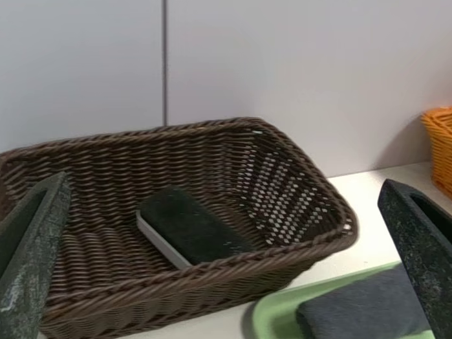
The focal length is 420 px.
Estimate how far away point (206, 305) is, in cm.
36.4
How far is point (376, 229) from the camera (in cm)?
47.9
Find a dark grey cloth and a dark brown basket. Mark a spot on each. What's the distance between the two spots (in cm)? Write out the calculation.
Dark grey cloth: at (365, 314), depth ≈ 33.0 cm
Dark brown basket: at (121, 293), depth ≈ 27.9 cm
Difference across the image ≈ 18.7 cm
Depth difference = 33.0 − 27.9 = 5.1 cm
Distance = √(difference across the image² + depth difference²) = √(18.7² + 5.1²) = 19.4 cm
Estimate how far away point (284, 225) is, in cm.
41.9
